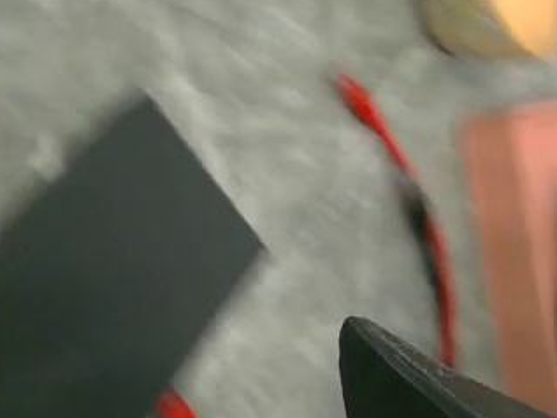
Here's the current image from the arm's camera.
Question: what is distance of pixel (x=18, y=174) to the camera
Answer: Approx. 27 cm

Question: For my depth test, please say which of pixel (x=201, y=353) and pixel (x=85, y=345) is the farther object.
Answer: Pixel (x=201, y=353)

Question: Find the real distance, not the image one, between pixel (x=18, y=174) and pixel (x=21, y=23).
Answer: Approx. 7 cm

Question: Give me the depth of pixel (x=160, y=260).
Answer: Approx. 29 cm

Question: Report the depth value at pixel (x=74, y=387).
Answer: Approx. 25 cm

Question: How far off is pixel (x=21, y=23) from whoever took this picture?
Answer: Approx. 29 cm

Question: What depth does the camera see pixel (x=180, y=234) at?
Answer: Approx. 30 cm

Question: I'd like to know the distance between pixel (x=180, y=234) and pixel (x=74, y=387).
Answer: Approx. 8 cm

